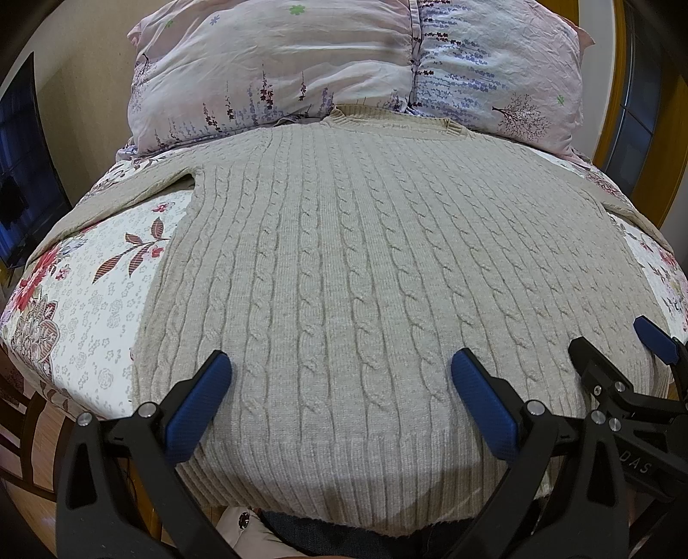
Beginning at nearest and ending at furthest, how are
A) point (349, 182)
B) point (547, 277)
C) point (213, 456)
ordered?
point (213, 456) → point (547, 277) → point (349, 182)

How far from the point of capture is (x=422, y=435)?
0.087 metres

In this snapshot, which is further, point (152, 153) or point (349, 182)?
point (152, 153)

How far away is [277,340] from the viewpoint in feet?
0.380

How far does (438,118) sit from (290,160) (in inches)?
11.22

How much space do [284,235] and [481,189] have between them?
7.46 inches

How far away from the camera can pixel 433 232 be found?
0.169m

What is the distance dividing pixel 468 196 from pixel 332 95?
277 mm

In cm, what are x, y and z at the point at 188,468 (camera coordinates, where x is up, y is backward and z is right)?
(-7.7, -7.5, -6.4)

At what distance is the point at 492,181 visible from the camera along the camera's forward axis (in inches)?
9.35

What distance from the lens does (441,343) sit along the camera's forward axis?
11.4 centimetres

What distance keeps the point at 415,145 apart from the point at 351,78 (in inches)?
6.43

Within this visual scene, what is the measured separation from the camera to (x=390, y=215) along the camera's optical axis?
18.2 centimetres

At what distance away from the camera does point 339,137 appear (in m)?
0.310

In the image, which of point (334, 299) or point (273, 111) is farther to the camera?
point (273, 111)

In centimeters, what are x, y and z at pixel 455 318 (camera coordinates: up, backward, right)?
(-1.8, -12.2, 5.6)

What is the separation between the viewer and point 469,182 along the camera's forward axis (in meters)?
0.228

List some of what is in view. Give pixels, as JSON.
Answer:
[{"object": "bed", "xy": [99, 301]}, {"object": "beige cable-knit sweater", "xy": [366, 267]}]
